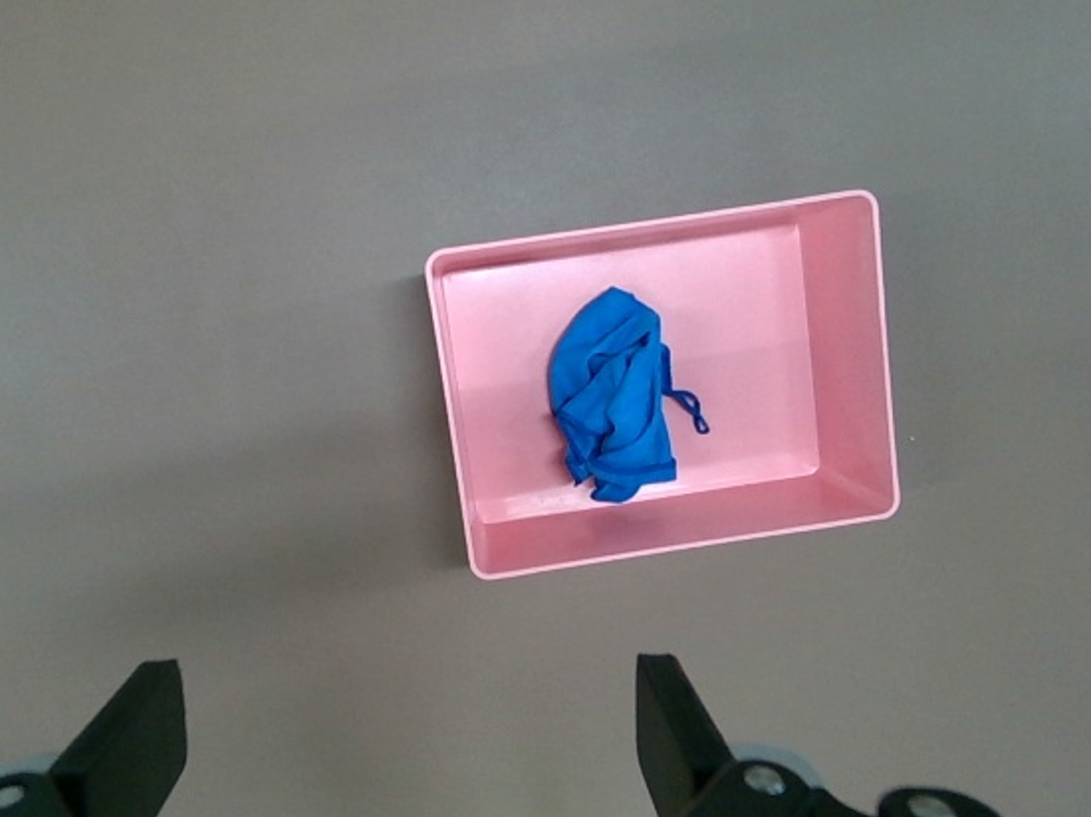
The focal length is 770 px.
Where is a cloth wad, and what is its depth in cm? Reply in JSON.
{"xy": [615, 395], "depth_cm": 59.8}
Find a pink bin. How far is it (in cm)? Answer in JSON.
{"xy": [853, 359], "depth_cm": 58.6}
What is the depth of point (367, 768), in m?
0.683
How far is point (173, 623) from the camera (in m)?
0.659
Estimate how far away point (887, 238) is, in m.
0.625
